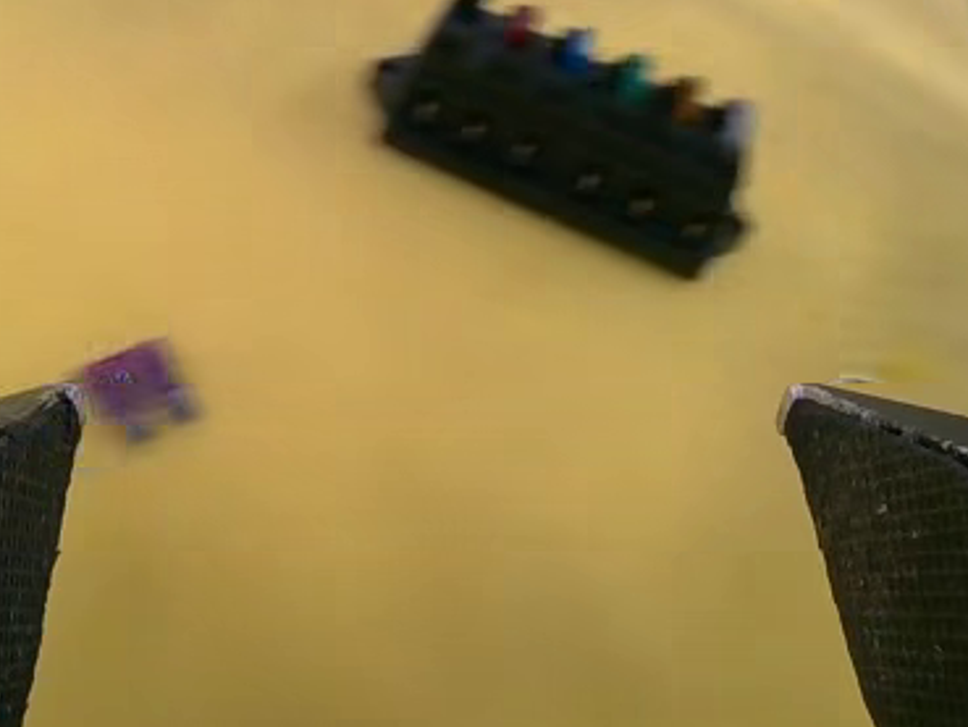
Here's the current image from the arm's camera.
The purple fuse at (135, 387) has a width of 1.7 centimeters.
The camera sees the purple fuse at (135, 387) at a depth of 21.2 centimeters.
